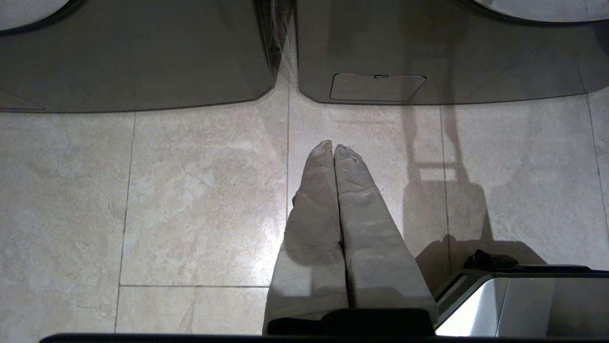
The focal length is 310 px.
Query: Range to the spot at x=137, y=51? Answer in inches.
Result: 17.9 inches
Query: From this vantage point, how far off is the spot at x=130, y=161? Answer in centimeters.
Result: 66.2 centimeters
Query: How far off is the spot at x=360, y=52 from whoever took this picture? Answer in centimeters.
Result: 47.3 centimeters
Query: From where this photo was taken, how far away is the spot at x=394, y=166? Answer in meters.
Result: 0.664 meters
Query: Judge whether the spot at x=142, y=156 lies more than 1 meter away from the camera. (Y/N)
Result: N
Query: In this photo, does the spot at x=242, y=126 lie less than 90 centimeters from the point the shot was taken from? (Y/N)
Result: Y
